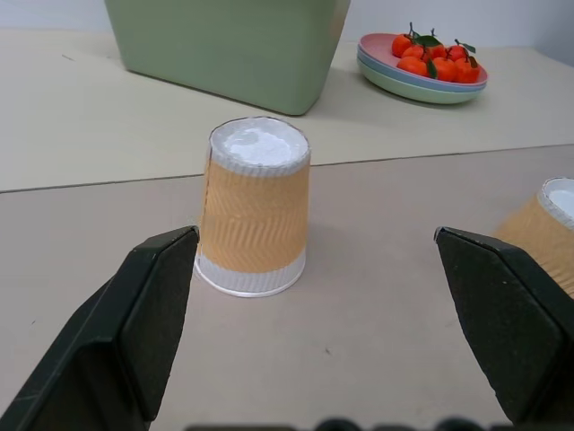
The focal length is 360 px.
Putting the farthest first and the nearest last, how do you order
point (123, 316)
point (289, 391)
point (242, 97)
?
1. point (242, 97)
2. point (289, 391)
3. point (123, 316)

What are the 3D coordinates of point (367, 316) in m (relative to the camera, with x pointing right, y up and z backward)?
(0.048, -0.060, -0.213)

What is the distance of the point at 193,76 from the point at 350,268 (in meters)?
0.319

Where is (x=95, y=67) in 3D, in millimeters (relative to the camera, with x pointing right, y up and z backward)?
(-247, 193, -451)

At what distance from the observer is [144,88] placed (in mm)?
424

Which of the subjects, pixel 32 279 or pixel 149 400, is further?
pixel 32 279

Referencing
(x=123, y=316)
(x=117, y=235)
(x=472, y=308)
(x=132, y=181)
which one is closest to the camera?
(x=123, y=316)

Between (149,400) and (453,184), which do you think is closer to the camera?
(149,400)

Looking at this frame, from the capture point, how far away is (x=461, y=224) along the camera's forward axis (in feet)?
0.961

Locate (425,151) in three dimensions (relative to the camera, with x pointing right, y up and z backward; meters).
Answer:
(0.153, 0.073, -0.388)

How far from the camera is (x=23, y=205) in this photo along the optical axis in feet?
0.803

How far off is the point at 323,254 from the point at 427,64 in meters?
0.353

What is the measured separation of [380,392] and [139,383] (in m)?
0.148

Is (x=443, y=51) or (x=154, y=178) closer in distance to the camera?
(x=154, y=178)

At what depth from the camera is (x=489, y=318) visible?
3.03 inches

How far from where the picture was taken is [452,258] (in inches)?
3.77

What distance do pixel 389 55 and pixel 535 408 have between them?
56.4 centimetres

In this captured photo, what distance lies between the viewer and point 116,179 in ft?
0.921

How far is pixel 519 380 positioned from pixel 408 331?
0.147 metres

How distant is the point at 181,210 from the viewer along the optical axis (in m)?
0.261

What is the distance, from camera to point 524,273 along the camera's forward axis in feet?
0.228

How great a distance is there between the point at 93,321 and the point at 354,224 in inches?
9.22

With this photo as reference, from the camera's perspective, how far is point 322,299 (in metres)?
0.219
